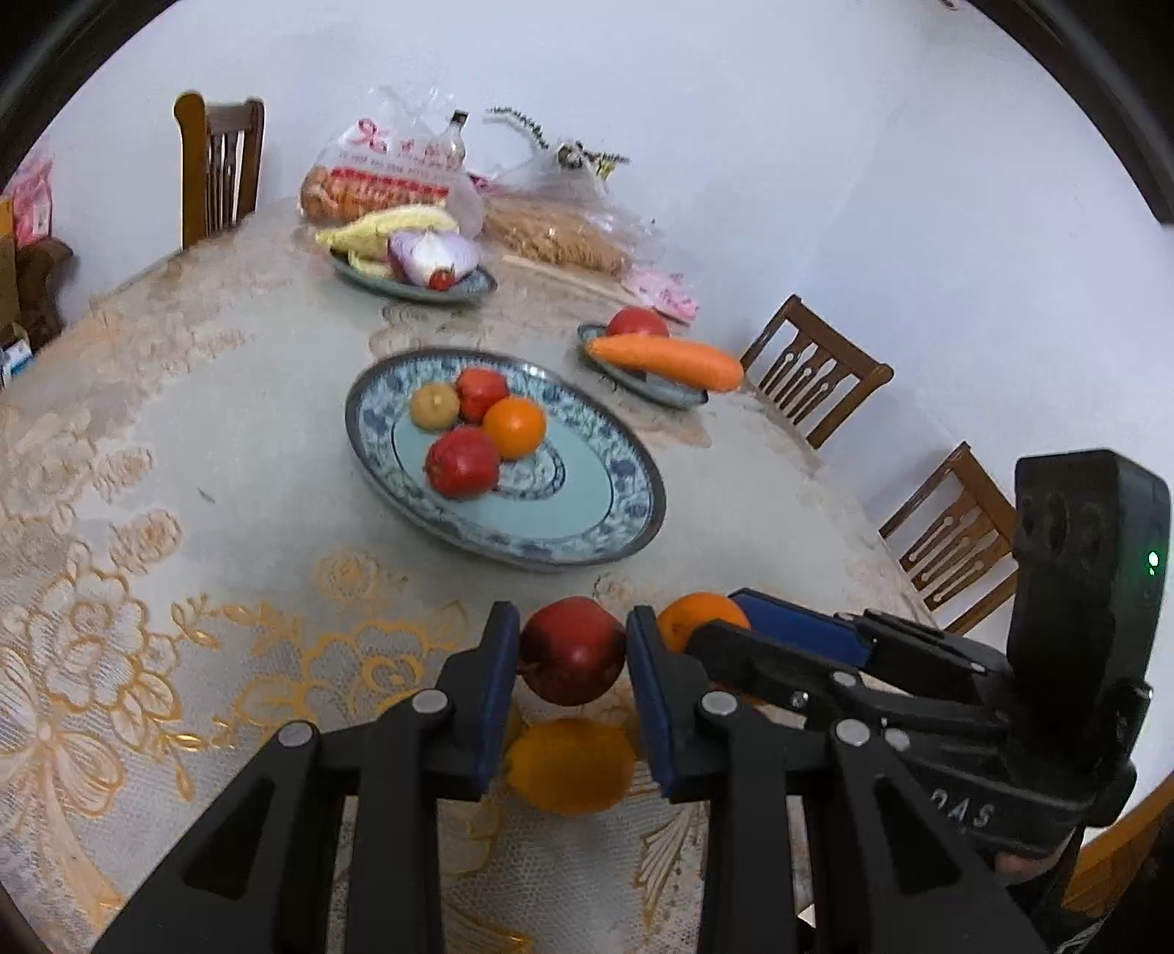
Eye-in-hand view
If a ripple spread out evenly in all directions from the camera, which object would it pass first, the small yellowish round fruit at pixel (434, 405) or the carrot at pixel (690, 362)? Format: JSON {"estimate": "the small yellowish round fruit"}
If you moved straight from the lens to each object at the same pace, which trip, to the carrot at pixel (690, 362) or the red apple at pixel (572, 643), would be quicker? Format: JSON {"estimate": "the red apple"}
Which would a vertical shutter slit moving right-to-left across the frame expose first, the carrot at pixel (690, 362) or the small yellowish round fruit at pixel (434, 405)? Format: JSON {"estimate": "the carrot"}
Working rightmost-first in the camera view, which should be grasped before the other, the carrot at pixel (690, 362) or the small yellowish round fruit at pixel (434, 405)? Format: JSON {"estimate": "the carrot"}
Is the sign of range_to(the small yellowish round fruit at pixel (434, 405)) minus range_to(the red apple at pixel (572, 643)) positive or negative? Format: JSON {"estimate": "positive"}
